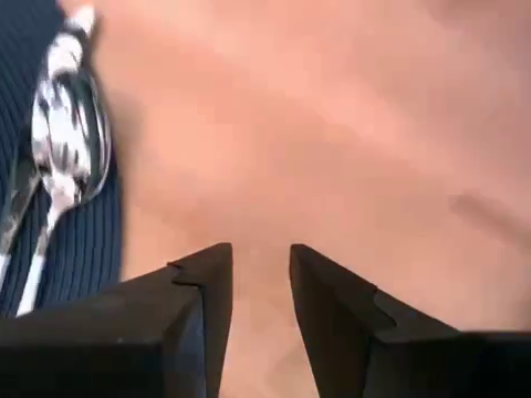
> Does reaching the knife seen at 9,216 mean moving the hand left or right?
left
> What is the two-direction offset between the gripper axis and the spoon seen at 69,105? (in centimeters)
9.0 left; 3.7 up
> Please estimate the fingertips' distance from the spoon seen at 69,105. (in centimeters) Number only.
12.8
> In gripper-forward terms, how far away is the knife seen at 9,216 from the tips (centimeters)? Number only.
7.7
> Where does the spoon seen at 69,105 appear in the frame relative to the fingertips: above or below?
above
